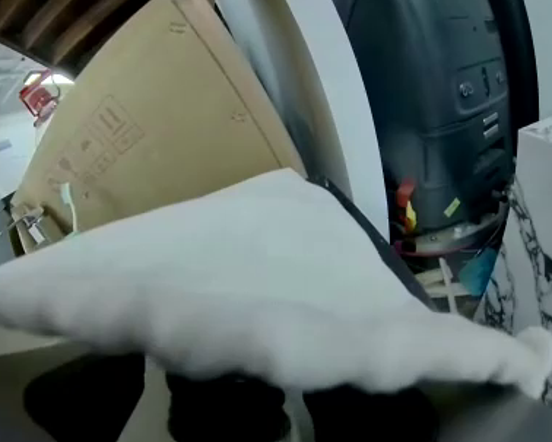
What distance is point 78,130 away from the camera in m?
0.213

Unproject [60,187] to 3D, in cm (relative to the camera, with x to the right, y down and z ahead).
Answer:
(-35.7, -6.2, 25.8)

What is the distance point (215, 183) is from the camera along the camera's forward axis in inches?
12.08

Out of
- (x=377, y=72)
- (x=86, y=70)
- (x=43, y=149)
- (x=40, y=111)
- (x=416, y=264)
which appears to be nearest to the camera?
(x=86, y=70)

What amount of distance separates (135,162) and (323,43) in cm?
43.8

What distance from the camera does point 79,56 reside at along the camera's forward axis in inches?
44.09

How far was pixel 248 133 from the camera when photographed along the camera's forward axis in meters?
0.271

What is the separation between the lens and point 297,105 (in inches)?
28.57

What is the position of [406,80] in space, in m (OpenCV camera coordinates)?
(0.367, -0.369, 0.521)

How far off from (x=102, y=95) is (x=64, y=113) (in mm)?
70

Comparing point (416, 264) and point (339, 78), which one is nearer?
point (339, 78)

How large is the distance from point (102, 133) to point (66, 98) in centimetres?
7.2

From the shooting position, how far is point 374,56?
53.5 centimetres

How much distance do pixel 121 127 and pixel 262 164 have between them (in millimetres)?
197

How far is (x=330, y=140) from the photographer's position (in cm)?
57.2

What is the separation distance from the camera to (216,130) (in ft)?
0.852

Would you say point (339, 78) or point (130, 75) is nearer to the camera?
point (130, 75)
